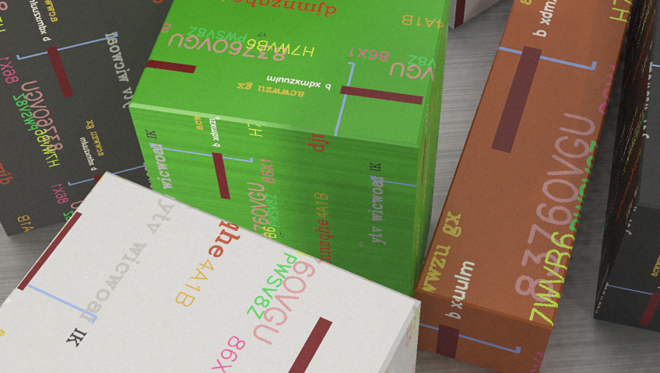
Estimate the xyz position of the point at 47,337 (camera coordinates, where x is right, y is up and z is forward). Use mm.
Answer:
(-49, -26, 176)

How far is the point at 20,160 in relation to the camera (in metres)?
0.359

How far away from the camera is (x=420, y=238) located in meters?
0.332

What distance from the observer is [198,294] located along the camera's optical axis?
0.591 ft

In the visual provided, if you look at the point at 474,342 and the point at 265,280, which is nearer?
the point at 265,280

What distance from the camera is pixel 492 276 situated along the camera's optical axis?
0.328 m

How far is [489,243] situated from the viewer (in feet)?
1.099

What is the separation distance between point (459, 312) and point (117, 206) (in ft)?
0.533

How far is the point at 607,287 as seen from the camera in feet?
1.125

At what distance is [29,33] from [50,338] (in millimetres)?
164

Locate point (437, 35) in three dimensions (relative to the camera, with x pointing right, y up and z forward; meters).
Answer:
(0.029, 0.041, 0.277)

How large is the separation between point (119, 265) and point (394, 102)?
103 mm

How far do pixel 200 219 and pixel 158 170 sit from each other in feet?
0.332

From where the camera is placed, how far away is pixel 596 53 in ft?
1.259

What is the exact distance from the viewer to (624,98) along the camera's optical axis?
15.83 inches

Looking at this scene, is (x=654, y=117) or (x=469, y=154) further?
(x=469, y=154)

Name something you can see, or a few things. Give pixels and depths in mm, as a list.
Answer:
- box [303,123]: 260 mm

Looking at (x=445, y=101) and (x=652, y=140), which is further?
(x=445, y=101)
